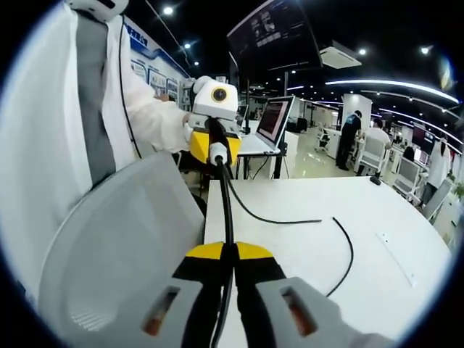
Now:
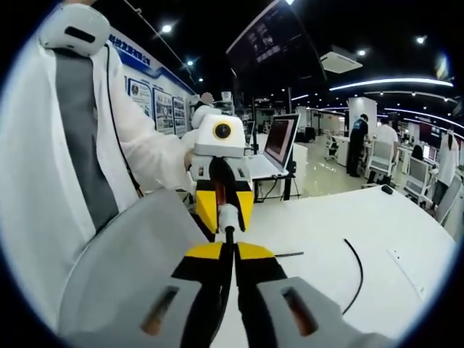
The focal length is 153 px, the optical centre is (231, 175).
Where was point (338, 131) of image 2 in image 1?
[331, 125]
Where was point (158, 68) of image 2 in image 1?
[155, 49]
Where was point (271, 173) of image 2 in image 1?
[263, 150]
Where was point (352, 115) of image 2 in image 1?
[346, 111]
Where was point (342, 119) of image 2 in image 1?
[335, 113]
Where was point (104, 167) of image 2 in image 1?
[107, 125]
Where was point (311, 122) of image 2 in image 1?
[304, 113]
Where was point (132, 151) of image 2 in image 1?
[132, 115]
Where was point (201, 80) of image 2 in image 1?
[196, 63]
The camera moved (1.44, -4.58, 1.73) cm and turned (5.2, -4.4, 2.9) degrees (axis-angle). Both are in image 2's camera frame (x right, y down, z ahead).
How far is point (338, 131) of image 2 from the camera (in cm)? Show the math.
Same point in image 1: (331, 125)
Lens distortion: too large to triangulate
Depth ≈ 444.7 cm
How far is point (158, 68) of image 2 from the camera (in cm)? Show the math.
Same point in image 1: (155, 49)
Lens distortion: too large to triangulate
Depth ≈ 217.6 cm
